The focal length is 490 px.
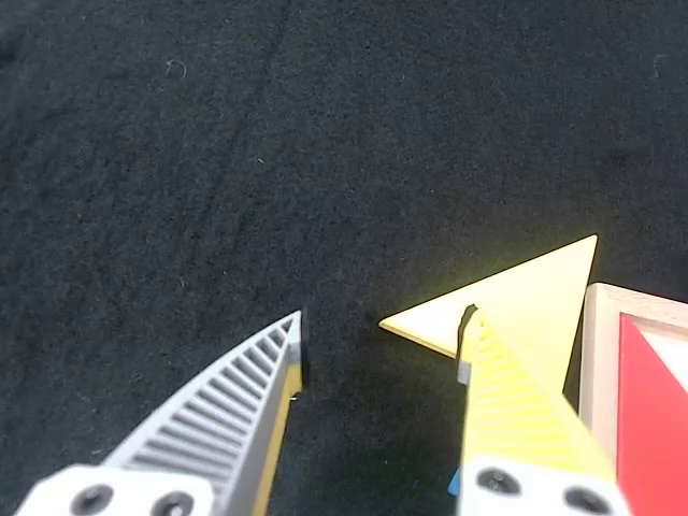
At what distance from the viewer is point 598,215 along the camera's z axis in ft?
0.638

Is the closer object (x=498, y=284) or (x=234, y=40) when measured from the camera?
(x=498, y=284)

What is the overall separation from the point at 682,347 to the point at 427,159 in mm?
116

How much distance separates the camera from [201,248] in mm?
173

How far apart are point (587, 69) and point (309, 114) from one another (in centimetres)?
12.5

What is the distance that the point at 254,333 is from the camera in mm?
167

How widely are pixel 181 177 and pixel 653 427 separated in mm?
185

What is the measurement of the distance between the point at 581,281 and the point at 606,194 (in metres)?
0.044

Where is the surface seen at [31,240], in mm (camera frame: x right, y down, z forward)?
(-102, -4, 167)

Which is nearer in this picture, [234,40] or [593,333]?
[593,333]

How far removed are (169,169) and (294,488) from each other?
11.8 cm

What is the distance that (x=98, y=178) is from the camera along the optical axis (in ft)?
0.577

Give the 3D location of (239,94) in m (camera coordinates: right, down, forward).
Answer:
(-0.037, -0.062, 0.192)

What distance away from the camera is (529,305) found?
0.553 feet

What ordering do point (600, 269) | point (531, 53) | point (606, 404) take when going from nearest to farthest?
point (606, 404)
point (600, 269)
point (531, 53)

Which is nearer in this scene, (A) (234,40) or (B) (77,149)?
(B) (77,149)

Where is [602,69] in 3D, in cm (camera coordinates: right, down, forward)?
(11.8, -8.0, 21.5)

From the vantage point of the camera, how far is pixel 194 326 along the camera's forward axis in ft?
0.542

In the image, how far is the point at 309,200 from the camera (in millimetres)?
183

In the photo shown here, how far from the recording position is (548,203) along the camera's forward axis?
194 mm

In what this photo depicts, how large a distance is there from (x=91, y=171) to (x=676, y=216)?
22.7cm

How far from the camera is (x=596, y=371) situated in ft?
0.554

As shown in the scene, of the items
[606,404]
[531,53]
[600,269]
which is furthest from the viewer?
[531,53]
